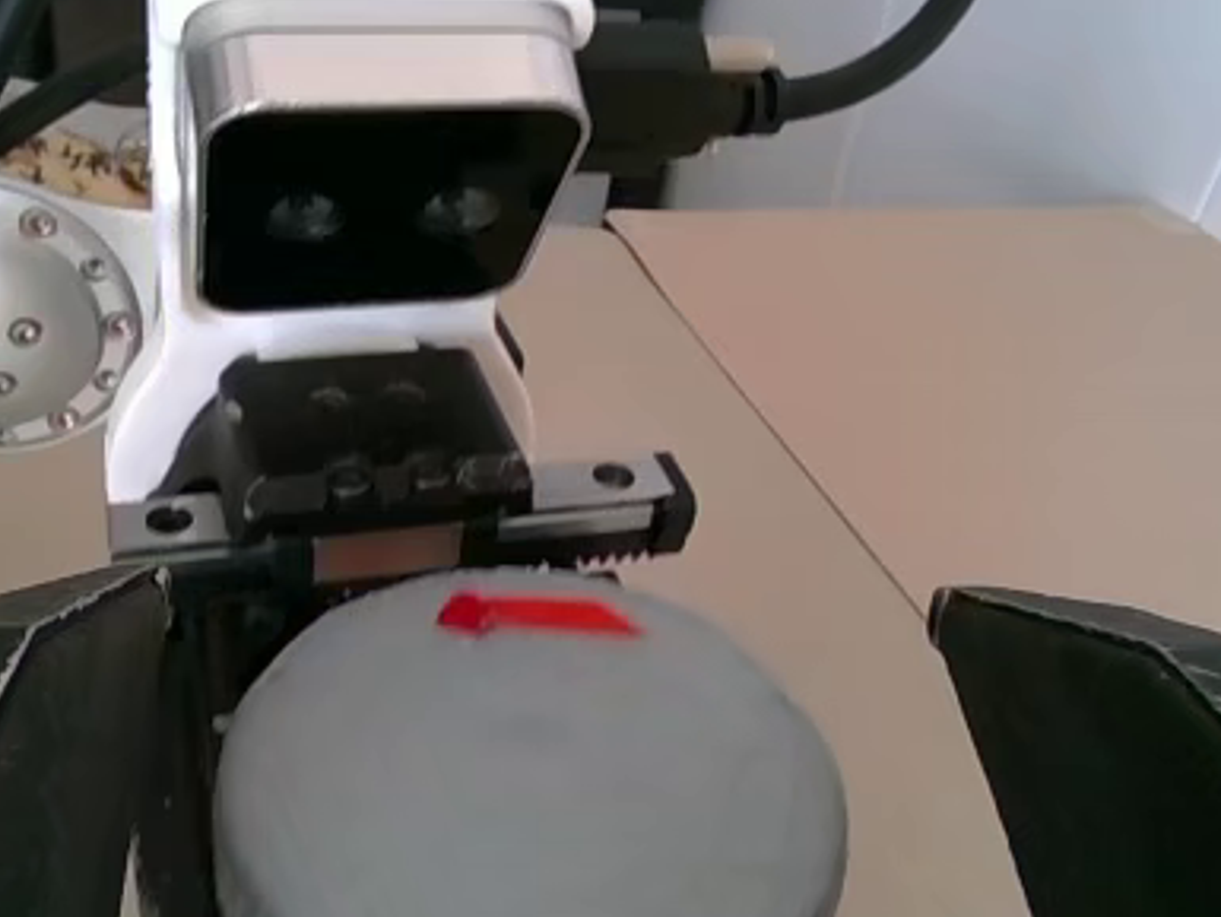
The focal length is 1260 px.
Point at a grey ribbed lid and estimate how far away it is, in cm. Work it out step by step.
Location: (528, 867)
Edges: (217, 848), (845, 848)
Apparent span = 845 - 217 = 628 px
Physical span ≈ 4.4 cm
Distance from the camera = focal length · physical span / apparent span = 1260 · 4.4 / 628 = 8.8 cm
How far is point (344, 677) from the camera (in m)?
0.100
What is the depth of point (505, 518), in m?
0.151
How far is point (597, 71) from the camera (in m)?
0.145
